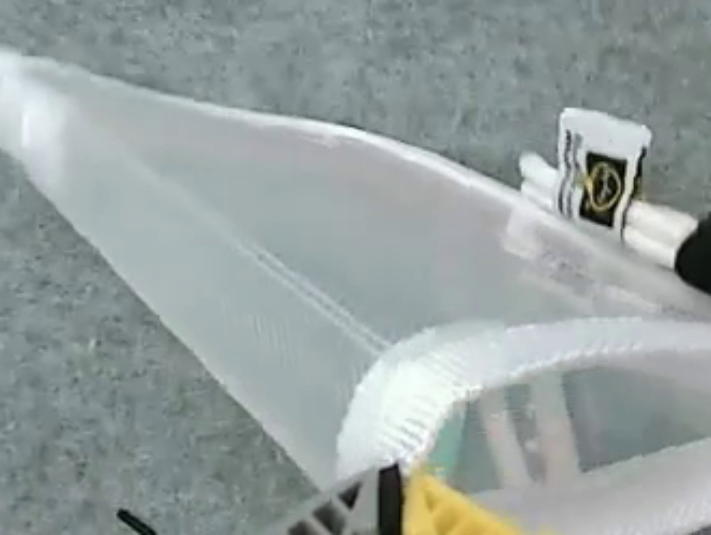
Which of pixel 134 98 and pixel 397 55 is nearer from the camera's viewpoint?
pixel 134 98

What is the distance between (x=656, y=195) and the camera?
360mm

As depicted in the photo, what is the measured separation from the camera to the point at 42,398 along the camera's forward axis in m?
0.294

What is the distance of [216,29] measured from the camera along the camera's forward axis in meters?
0.345

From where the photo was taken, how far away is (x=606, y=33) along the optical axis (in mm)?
377

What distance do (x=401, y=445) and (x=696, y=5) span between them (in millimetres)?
317

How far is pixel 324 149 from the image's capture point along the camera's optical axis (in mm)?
316

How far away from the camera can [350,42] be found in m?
0.353

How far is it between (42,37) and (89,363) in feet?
0.357

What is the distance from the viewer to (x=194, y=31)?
0.343 metres

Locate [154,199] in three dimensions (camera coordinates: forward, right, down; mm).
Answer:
(284, -56, -19)

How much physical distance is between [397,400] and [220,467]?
171 mm

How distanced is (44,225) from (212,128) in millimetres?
60

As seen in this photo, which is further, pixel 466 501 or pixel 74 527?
pixel 74 527

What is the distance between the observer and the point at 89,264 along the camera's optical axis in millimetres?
309

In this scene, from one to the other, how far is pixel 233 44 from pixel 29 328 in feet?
0.387

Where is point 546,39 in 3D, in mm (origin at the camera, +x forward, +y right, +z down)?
(371, 72, -86)

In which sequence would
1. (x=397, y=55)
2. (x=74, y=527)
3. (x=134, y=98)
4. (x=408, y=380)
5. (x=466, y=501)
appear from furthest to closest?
1. (x=397, y=55)
2. (x=134, y=98)
3. (x=74, y=527)
4. (x=408, y=380)
5. (x=466, y=501)

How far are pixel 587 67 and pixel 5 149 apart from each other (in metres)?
0.207

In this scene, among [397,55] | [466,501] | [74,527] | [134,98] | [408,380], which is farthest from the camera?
[397,55]

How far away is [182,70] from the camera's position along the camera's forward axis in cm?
33.7

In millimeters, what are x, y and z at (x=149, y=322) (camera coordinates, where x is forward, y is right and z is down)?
(307, -63, 17)

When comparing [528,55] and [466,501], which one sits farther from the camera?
[528,55]
